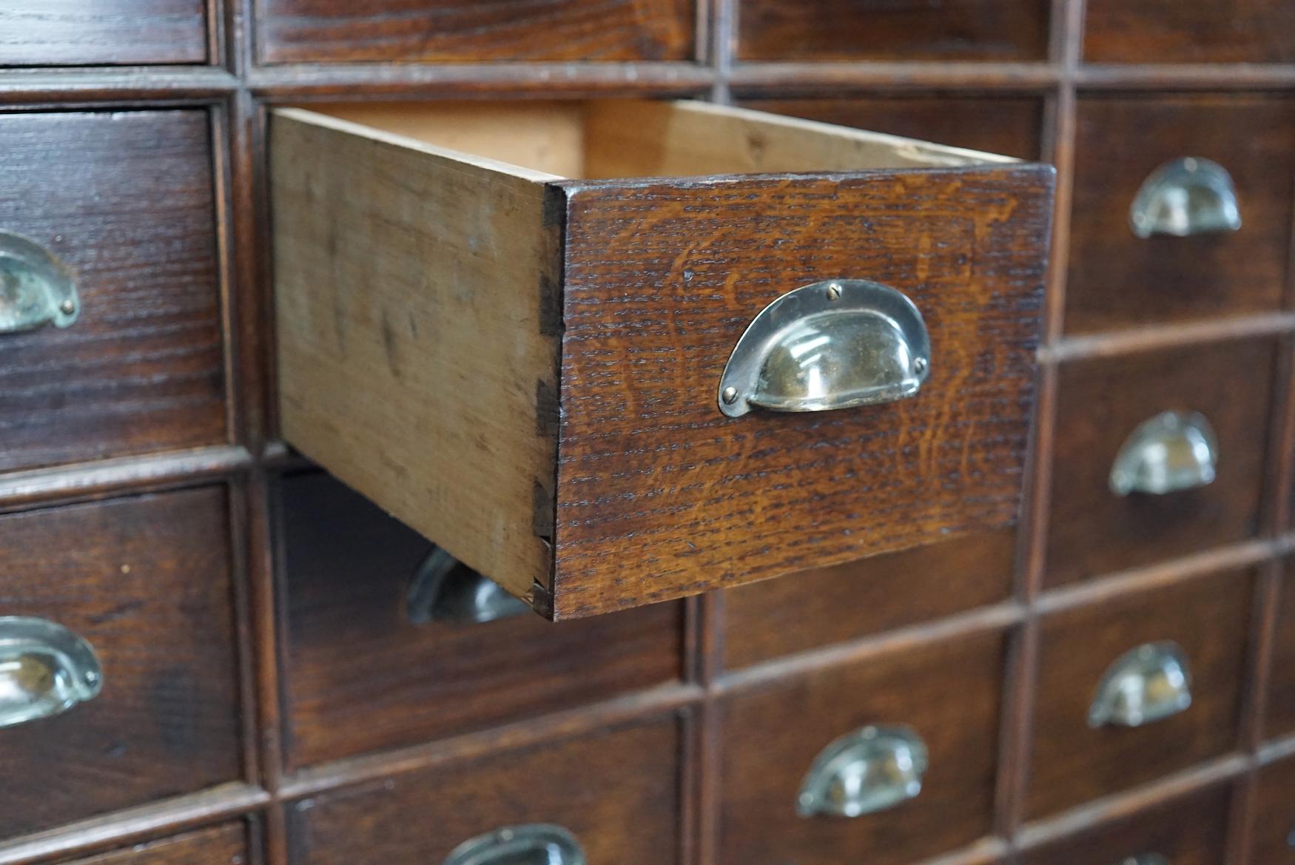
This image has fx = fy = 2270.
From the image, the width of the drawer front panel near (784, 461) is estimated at 0.19 m.
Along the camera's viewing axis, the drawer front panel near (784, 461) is 0.80 m out.
